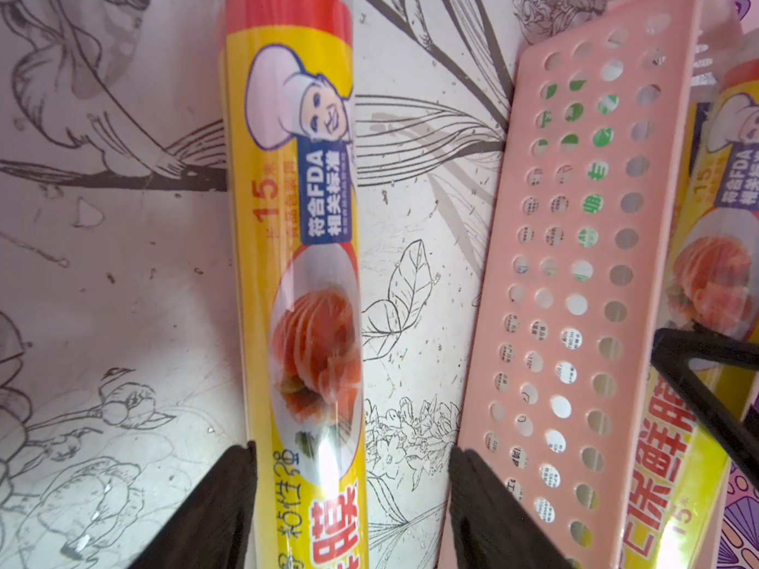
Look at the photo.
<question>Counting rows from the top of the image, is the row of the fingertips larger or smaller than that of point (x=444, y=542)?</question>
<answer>smaller</answer>
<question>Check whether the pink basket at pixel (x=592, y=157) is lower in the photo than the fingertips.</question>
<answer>no</answer>
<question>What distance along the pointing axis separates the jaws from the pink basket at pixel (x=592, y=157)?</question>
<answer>110 mm</answer>
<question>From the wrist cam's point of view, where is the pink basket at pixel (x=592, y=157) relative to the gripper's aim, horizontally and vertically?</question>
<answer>111 mm right, 51 mm up</answer>
